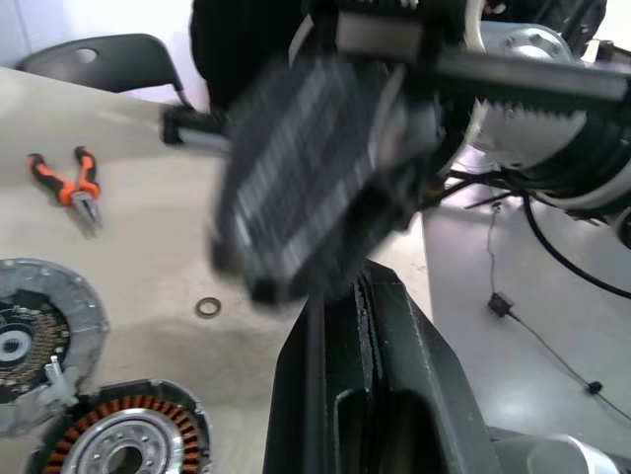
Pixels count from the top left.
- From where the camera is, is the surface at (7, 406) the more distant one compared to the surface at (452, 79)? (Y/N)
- Y
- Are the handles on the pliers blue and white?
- No, the pliers' handles are orange and black.
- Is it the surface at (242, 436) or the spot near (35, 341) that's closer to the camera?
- the spot near (35, 341)
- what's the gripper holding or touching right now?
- nothing that I can see
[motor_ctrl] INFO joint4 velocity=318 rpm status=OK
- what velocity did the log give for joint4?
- The log gives joint4 velocity as 318 rpm.
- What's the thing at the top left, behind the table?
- a dark chair
